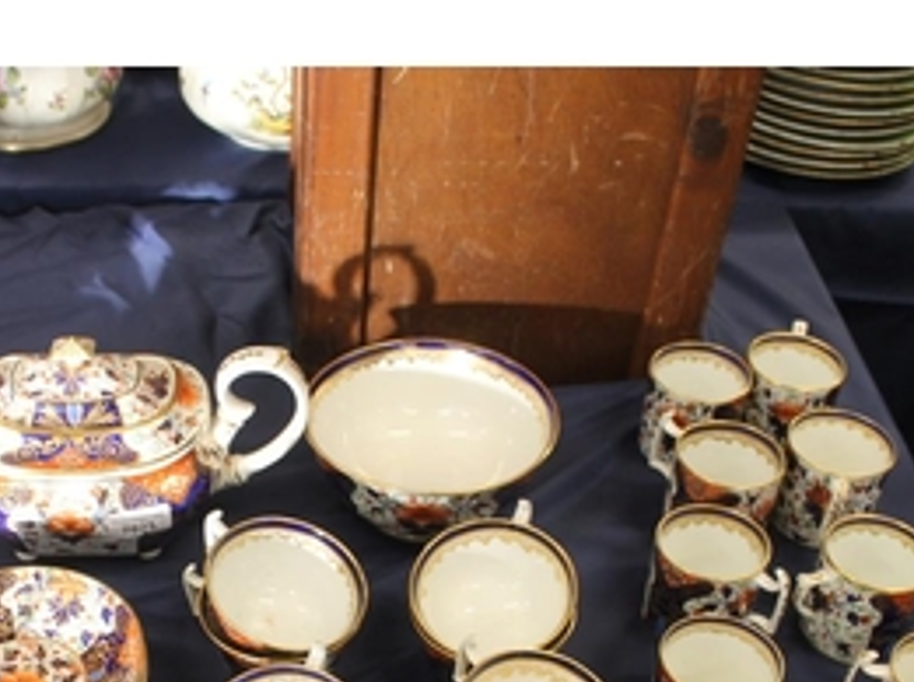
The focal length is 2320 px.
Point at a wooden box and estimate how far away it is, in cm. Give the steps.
Position in the image: (516, 208)
Edges: (295, 218), (733, 194)
Size in pixels = sqrt((733 - 295)^2 + (218 - 194)^2) = 439 px
True size: about 24.5 cm
Depth = focal length * true size / size in pixels = 2320 * 24.5 / 439 = 129.5 cm
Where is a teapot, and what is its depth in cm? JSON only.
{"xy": [85, 442], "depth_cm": 120.5}
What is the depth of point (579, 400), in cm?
138.1
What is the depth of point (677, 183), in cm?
128.7
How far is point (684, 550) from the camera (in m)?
1.243
